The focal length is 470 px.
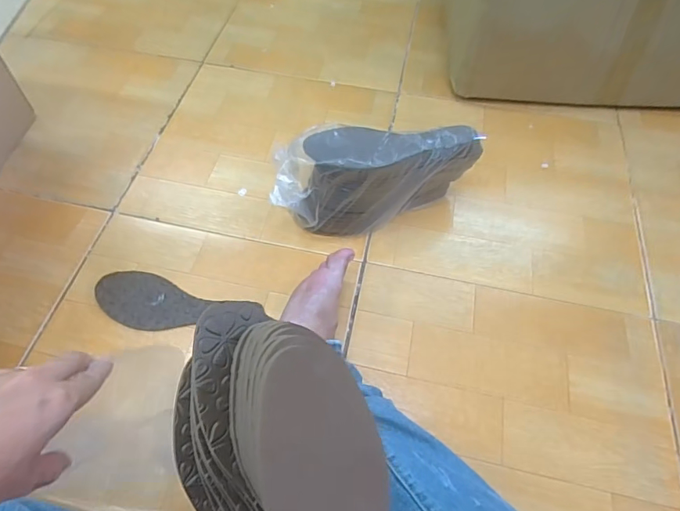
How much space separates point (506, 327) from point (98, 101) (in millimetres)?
807

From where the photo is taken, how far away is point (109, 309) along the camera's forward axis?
626 mm

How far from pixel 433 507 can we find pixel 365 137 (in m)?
0.457

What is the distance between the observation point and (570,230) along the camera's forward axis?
2.489ft

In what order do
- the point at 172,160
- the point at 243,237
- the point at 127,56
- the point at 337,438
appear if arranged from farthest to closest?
the point at 127,56
the point at 172,160
the point at 243,237
the point at 337,438

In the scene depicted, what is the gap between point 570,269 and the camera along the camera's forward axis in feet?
2.379

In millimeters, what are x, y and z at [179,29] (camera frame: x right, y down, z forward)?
(-354, -496, 1014)

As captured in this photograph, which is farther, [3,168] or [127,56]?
[127,56]

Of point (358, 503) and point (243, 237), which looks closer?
point (358, 503)

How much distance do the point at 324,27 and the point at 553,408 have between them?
34.38 inches

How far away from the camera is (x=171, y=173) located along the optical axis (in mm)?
772

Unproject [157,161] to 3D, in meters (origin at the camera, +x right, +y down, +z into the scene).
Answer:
(-0.312, -0.161, 0.786)

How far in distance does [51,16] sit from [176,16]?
0.274 metres

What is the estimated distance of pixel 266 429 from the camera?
0.786 ft

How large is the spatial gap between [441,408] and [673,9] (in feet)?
2.445

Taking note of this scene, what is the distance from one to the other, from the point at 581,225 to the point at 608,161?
0.166m

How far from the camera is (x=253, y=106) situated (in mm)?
877

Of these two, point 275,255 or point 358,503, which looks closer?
point 358,503

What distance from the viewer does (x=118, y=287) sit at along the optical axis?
643 mm

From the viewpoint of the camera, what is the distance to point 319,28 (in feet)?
3.392

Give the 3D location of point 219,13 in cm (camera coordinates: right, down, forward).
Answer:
(-27.4, -54.6, 105.0)

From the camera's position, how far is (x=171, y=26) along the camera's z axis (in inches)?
40.22

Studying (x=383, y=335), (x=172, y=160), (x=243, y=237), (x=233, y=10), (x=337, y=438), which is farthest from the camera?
(x=233, y=10)
